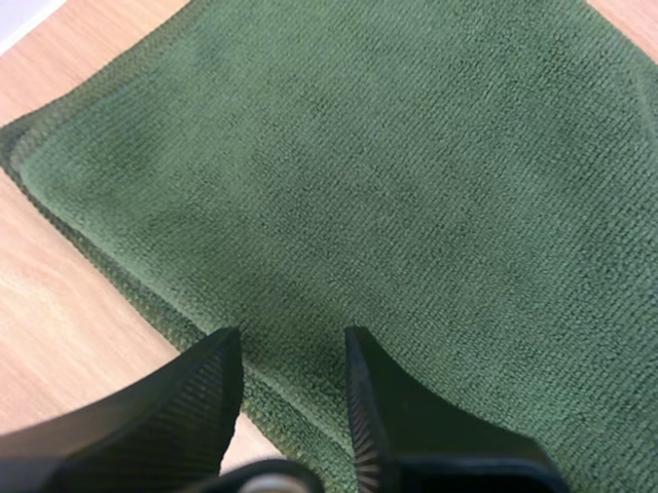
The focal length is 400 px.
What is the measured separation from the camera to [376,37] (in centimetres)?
15.2

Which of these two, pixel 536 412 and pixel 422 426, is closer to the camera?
pixel 422 426

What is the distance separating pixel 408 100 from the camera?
14.9 cm

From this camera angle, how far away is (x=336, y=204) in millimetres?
139

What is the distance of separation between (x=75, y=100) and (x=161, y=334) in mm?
87

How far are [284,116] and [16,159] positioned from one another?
0.292 ft

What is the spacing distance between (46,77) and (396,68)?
0.137 meters

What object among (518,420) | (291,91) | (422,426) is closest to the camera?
(422,426)

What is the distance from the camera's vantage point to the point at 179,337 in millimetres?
133

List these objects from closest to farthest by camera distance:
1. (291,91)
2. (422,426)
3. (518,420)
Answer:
(422,426) → (518,420) → (291,91)

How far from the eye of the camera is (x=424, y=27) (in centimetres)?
15.3

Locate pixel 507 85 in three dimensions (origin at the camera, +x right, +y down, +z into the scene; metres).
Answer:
(0.065, -0.060, 0.150)

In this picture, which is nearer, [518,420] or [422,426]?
[422,426]

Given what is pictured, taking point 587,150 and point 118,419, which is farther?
point 587,150

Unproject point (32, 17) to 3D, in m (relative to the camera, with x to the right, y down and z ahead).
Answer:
(-0.121, -0.091, 0.158)

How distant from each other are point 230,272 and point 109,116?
0.228 feet

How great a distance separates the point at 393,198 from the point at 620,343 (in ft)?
0.297

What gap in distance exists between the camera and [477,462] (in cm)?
5.1

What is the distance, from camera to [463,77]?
151 millimetres

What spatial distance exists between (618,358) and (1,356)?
214 mm

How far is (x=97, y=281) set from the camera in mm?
147

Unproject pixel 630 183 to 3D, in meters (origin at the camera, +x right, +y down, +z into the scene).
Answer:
(0.109, -0.023, 0.147)

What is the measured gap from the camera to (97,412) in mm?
68
